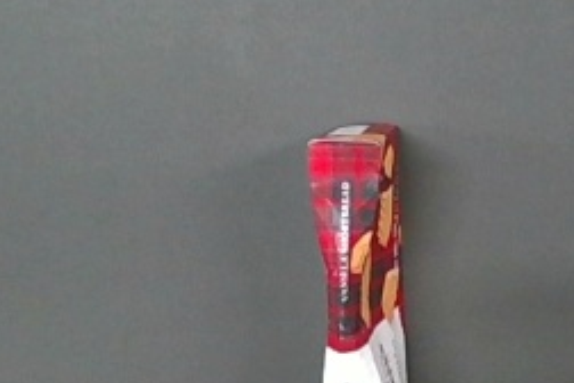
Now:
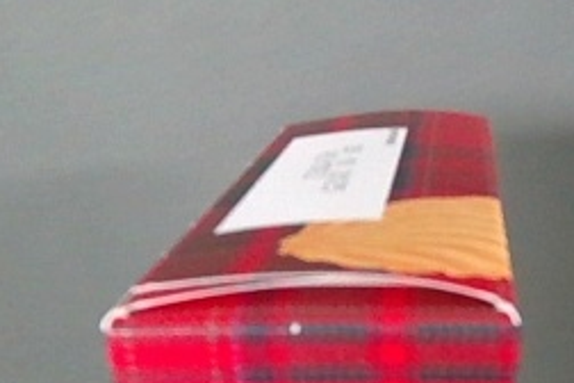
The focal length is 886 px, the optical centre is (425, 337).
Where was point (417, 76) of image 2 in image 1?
[508, 57]
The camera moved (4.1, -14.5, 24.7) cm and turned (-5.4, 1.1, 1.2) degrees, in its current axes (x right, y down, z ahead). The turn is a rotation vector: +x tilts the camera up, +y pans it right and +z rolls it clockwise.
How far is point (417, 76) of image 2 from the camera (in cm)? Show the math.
In image 1: (508, 57)
Lens distortion: small
With the camera's turn undone = (508, 57) rotated by (5.4, -1.1, -1.2) degrees = (487, -39)
Shift in y = -39 - 76 = -115 px
Pixels from centre = -39 - 337 = -376 px
Depth = (focal length × move down - pixels from centre × move ahead) / shift = (886 × (-14.5) - (-376) × 24.7) / (-115) = (-12847 - (-9287.2)) / (-115) = -3559.8 / (-115) = 31.0 cm
